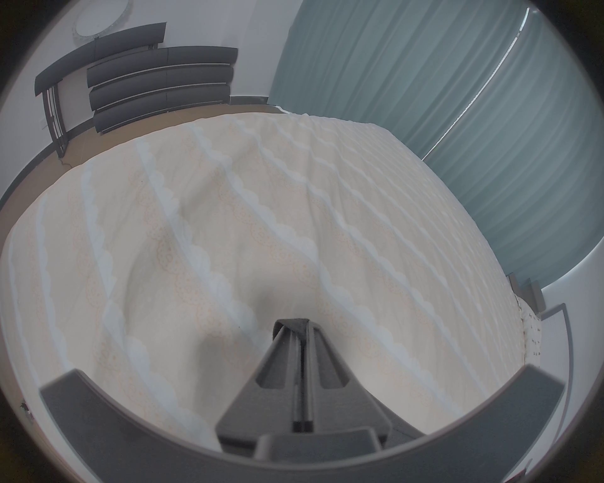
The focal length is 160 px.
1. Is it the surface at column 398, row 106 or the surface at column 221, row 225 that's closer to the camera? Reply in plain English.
When the surface at column 398, row 106 and the surface at column 221, row 225 are compared by distance to the camera, the closer is the surface at column 221, row 225.
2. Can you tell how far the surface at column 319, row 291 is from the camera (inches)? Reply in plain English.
Seen from the camera, the surface at column 319, row 291 lies at a depth of 5.4 in.
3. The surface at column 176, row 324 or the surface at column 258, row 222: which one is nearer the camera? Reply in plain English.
In the comparison between the surface at column 176, row 324 and the surface at column 258, row 222, the closer to the camera is the surface at column 176, row 324.
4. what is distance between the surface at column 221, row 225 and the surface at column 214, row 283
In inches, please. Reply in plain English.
The distance from the surface at column 221, row 225 to the surface at column 214, row 283 is 2.1 in.
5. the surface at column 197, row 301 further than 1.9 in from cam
Yes
